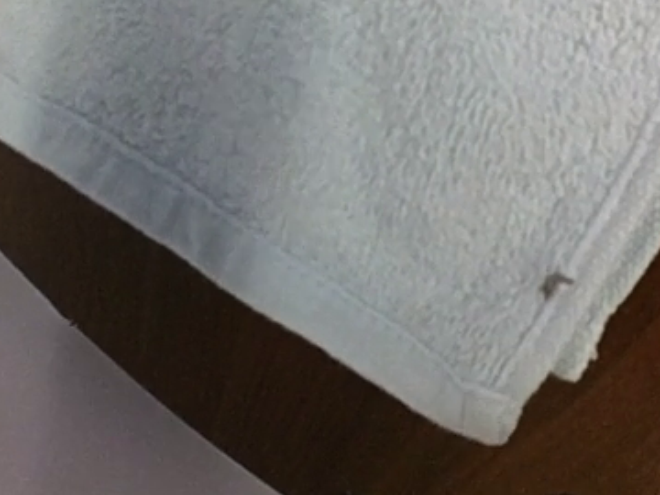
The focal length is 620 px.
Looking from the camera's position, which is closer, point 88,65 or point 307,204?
point 307,204

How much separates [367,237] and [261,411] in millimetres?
71

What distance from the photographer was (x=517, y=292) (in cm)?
11.5

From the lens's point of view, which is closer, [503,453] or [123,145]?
[503,453]

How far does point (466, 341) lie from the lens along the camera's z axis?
0.125m

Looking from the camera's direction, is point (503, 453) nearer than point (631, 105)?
No

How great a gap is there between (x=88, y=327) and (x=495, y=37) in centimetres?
16.9

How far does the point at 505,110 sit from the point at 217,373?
115 mm

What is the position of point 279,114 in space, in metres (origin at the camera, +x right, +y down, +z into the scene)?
(-0.011, -0.028, 0.129)

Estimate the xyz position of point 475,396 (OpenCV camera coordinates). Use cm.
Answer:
(3.1, 3.3, 12.8)

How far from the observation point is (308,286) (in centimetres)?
14.3

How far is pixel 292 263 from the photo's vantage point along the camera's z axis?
0.143 meters

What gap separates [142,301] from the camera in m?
0.184

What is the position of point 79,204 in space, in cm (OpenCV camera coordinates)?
(-7.9, -1.2, 18.4)

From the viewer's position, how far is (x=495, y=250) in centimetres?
11.5

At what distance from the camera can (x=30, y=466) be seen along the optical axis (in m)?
0.227

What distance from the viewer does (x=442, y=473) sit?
147 mm

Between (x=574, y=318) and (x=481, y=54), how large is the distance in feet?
0.173

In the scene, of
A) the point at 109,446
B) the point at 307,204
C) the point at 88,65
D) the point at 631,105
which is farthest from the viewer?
the point at 109,446

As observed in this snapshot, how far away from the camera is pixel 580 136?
99mm

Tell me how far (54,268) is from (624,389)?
18.4 cm

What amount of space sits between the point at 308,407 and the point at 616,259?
9.2cm

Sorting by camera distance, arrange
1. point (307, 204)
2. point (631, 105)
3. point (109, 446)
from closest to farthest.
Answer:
point (631, 105) < point (307, 204) < point (109, 446)
